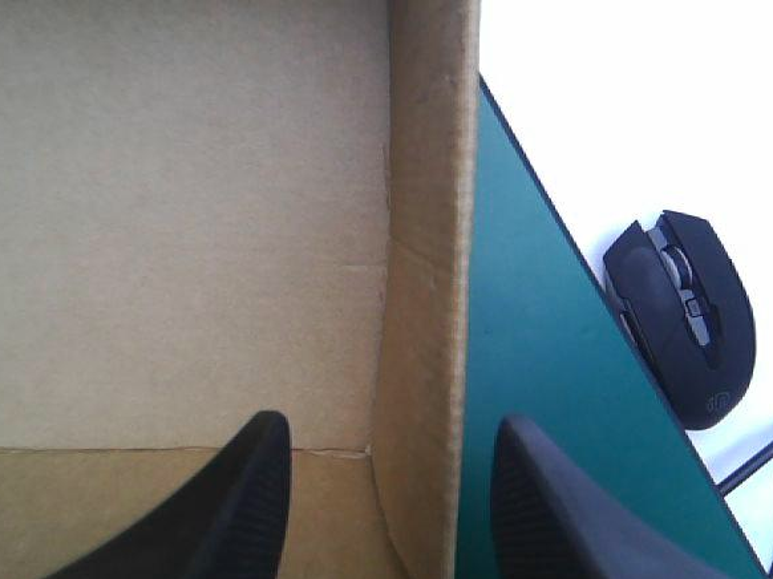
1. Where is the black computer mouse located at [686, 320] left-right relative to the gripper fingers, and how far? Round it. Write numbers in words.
right: thirteen centimetres
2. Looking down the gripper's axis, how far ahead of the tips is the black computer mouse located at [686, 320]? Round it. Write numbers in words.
sixteen centimetres
